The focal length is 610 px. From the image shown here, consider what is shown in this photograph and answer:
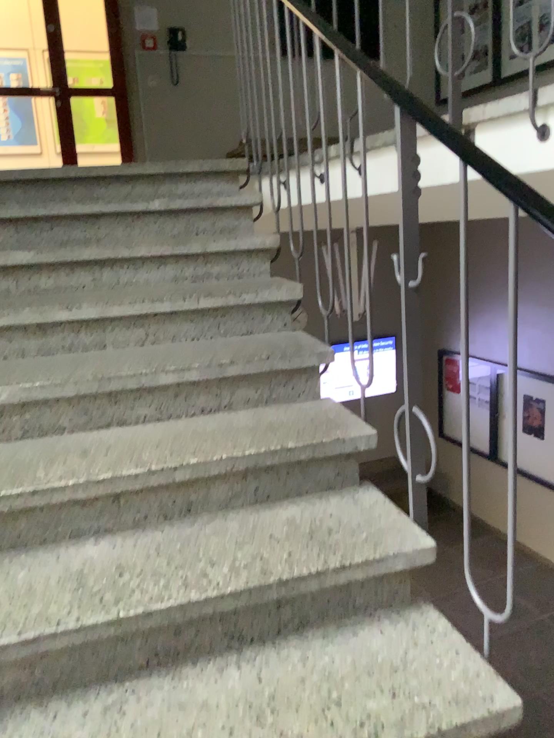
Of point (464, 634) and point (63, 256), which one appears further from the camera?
point (63, 256)

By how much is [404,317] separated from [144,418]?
79 centimetres

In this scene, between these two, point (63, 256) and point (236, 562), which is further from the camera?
point (63, 256)

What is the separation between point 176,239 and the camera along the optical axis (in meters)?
2.37

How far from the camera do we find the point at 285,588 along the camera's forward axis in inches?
49.9

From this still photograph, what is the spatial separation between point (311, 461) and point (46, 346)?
0.93 m

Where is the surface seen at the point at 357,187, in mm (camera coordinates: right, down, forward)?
(336, -711, 2506)

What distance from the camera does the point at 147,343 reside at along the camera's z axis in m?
1.89

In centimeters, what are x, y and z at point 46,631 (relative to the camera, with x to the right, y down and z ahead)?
(-42, 50, 113)

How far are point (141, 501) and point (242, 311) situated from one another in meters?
0.83

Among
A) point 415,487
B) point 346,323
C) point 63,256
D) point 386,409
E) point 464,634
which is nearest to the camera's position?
point 464,634

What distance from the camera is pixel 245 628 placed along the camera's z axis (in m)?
1.28

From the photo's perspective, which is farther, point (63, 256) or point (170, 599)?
point (63, 256)

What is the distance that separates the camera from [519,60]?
5.46 ft

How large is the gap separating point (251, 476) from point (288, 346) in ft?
1.43

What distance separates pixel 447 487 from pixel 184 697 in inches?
27.7

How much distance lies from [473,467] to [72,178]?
7.30ft

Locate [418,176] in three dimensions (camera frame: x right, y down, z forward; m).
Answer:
(0.34, -0.44, 1.46)

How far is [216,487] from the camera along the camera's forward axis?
1.52m

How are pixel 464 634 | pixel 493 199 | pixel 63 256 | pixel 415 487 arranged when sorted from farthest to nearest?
pixel 63 256 → pixel 415 487 → pixel 464 634 → pixel 493 199

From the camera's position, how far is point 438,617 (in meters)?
1.31

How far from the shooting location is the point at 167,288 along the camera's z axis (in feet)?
6.82

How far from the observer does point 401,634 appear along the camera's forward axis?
1.27 metres
